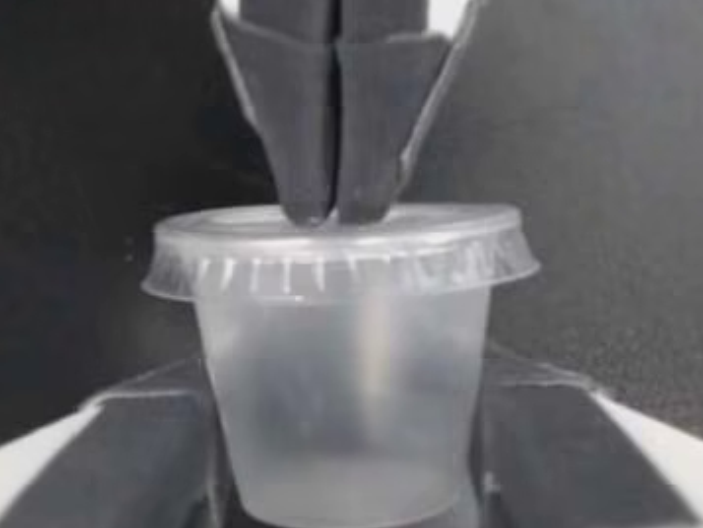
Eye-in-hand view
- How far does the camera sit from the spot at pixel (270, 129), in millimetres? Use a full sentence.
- From the viewpoint of this photo, the spot at pixel (270, 129) is 117 millimetres away.
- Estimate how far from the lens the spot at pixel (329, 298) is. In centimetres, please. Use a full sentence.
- Seen from the camera, the spot at pixel (329, 298) lies at a depth of 10.6 centimetres.
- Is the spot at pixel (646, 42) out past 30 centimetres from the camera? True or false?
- false
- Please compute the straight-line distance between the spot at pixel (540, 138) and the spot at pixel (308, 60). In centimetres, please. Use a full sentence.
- A straight line from the spot at pixel (540, 138) to the spot at pixel (308, 60) would be 6.8 centimetres long.
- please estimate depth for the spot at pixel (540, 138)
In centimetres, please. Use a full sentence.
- In this image, the depth of the spot at pixel (540, 138) is roughly 17.2 centimetres.
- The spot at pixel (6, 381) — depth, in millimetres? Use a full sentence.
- From the lens, the spot at pixel (6, 381) is about 148 millimetres away.
